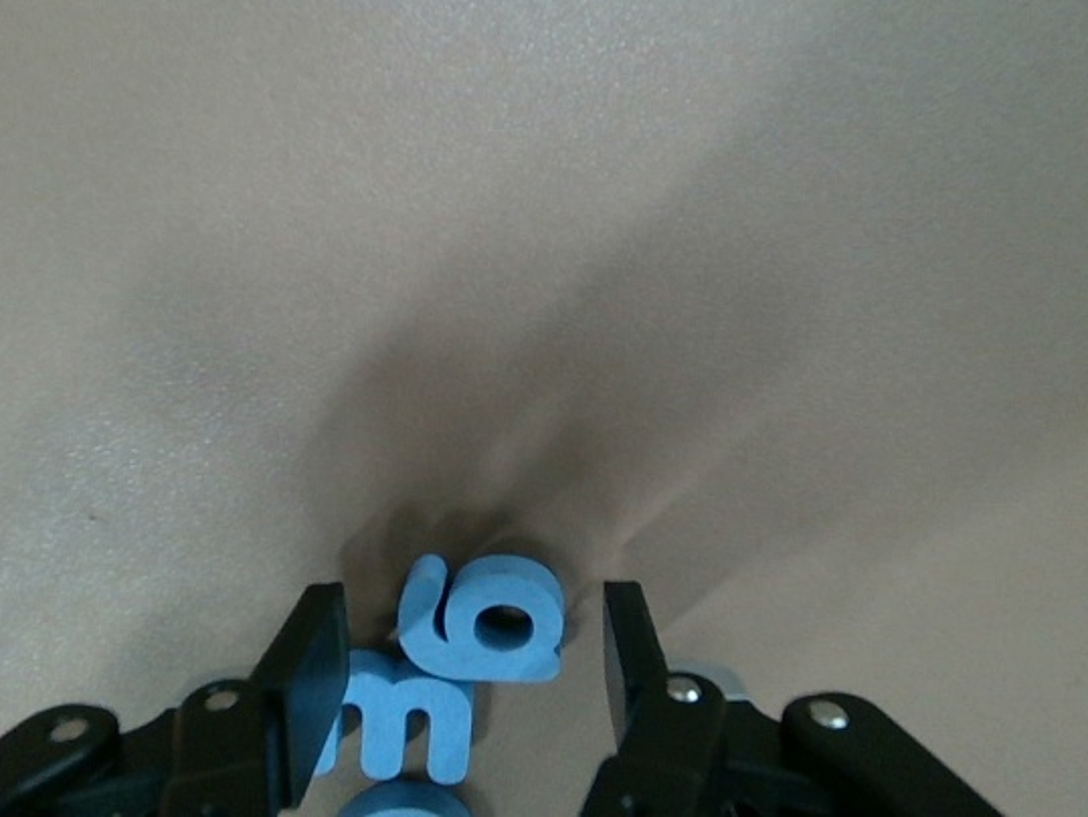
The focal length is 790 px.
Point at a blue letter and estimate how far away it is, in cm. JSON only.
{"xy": [482, 654], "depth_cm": 15.3}
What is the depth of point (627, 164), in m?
0.14
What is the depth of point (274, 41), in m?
0.14
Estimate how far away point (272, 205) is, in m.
0.14
